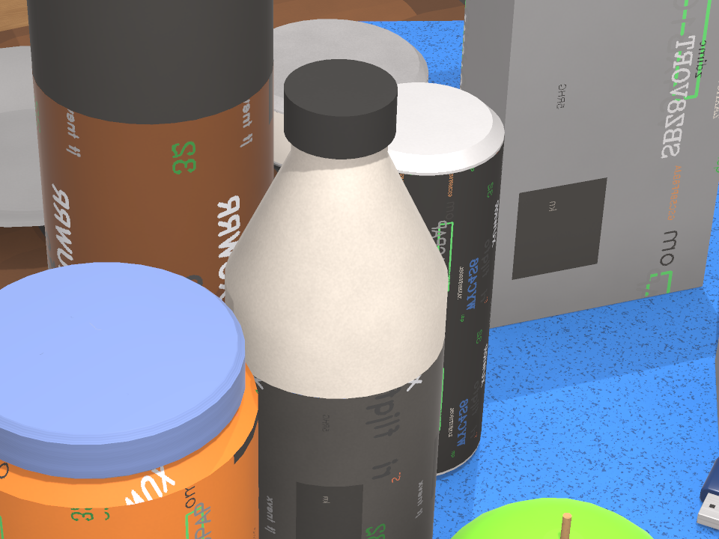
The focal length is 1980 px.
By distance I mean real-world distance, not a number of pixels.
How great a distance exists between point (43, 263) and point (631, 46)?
252 mm

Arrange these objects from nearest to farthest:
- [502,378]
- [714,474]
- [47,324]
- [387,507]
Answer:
[47,324], [387,507], [714,474], [502,378]

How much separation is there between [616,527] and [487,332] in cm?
12.3

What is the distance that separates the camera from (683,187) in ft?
2.485

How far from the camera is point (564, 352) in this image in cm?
75.4

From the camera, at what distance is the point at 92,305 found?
0.534m

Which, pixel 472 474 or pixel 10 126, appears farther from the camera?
pixel 10 126

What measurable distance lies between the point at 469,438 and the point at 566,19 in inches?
5.92

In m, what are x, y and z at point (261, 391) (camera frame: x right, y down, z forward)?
(-0.027, 0.034, 0.549)

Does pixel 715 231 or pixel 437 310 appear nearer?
pixel 437 310

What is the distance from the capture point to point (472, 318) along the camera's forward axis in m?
0.656

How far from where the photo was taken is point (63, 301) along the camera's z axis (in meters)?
0.535

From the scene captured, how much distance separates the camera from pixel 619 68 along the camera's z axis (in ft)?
2.344

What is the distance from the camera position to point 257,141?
623 millimetres

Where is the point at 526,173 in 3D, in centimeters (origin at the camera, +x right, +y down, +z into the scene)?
(6.1, -3.5, 72.7)

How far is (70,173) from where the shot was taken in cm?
61.6

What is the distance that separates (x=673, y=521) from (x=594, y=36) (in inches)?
6.79
